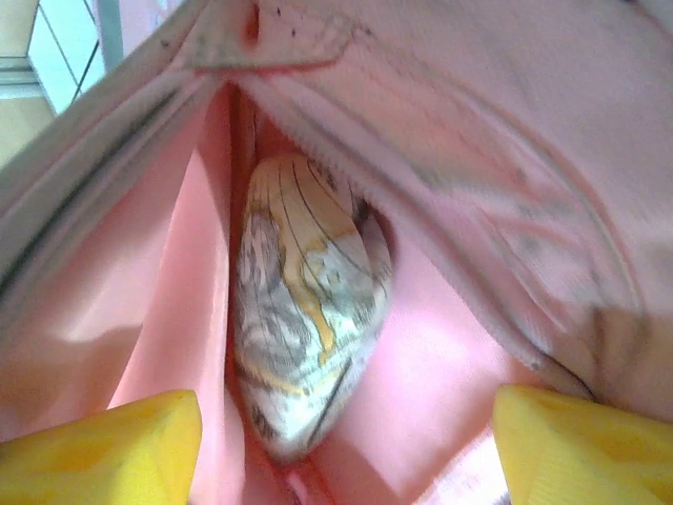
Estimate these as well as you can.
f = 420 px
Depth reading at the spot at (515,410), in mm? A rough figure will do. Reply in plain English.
Its depth is about 82mm.
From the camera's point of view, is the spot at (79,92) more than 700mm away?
nope
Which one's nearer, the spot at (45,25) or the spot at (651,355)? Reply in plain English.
That would be the spot at (651,355).
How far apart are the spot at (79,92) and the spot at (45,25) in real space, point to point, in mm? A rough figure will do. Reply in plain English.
About 80mm apart.
